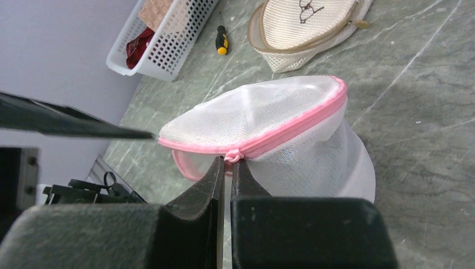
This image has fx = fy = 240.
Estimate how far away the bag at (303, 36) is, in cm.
36.9
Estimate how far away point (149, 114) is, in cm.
62.5
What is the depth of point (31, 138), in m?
0.615
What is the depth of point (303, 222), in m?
0.032
